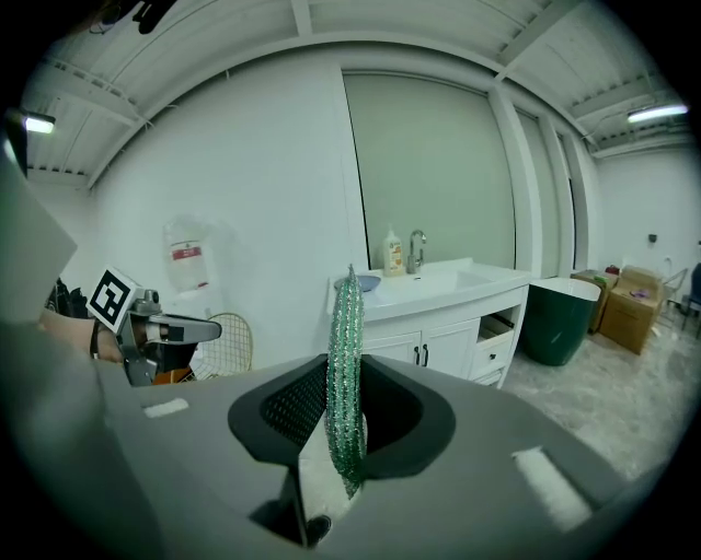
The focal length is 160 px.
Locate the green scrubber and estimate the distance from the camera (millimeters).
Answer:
(347, 373), 94 millimeters

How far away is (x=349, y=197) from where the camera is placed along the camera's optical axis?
0.927 meters

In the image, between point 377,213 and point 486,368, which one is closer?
point 486,368

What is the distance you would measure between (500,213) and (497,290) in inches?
40.54

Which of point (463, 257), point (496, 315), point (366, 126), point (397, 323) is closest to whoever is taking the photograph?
point (397, 323)

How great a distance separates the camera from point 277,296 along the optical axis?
3.385 feet

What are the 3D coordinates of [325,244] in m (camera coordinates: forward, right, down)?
(0.978, -0.146, -0.195)

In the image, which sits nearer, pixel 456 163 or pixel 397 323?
pixel 397 323

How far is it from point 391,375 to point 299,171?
1116mm

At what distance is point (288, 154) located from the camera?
860 millimetres

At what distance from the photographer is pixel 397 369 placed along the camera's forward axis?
0.085 metres

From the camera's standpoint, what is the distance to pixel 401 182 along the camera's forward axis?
1.018 m

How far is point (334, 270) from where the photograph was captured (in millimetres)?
1010

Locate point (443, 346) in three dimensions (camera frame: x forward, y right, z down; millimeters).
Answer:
(622, 396, 297)

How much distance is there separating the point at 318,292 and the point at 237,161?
3.448ft

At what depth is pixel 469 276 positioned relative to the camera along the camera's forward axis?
0.831m

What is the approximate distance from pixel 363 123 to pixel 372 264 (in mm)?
1030

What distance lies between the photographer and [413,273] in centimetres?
96.9
